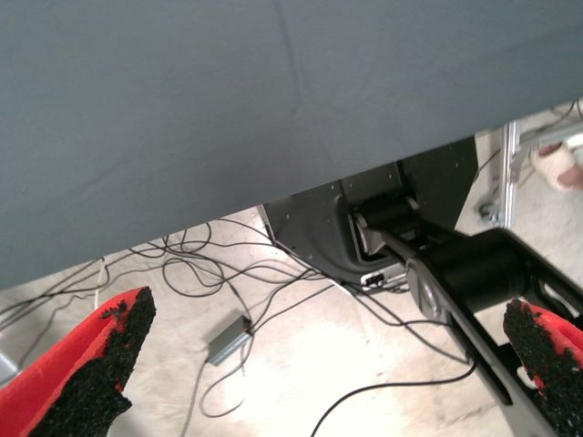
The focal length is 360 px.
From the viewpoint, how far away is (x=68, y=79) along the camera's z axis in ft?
0.779

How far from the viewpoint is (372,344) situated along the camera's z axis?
5.358 feet

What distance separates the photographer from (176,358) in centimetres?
144.9

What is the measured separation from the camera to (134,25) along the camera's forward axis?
23.1 cm

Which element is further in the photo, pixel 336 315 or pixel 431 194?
pixel 336 315

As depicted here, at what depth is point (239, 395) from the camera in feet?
5.288

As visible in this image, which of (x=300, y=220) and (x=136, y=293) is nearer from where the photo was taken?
(x=136, y=293)

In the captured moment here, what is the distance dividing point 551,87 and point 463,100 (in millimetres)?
84

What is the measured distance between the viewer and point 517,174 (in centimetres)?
128.0

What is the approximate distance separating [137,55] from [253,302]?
48.82 inches

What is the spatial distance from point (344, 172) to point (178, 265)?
108.1 cm

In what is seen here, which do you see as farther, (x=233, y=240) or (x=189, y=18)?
(x=233, y=240)

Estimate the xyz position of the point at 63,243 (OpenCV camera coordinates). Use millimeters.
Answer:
(-190, 17, 286)

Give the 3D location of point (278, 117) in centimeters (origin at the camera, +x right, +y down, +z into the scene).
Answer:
(-1.5, -8.2, 27.6)

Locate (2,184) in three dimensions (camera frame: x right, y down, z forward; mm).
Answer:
(-217, -29, 258)

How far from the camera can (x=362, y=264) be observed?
1.075 m

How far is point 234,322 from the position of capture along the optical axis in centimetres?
141.8

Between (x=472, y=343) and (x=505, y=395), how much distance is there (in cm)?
7.5

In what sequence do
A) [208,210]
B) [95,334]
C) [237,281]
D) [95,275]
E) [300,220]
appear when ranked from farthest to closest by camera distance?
1. [237,281]
2. [95,275]
3. [300,220]
4. [208,210]
5. [95,334]

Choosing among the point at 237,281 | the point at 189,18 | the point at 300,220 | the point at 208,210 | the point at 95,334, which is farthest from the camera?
the point at 237,281

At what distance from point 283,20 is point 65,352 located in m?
0.245

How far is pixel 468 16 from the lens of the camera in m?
0.268

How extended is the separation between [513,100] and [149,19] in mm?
296
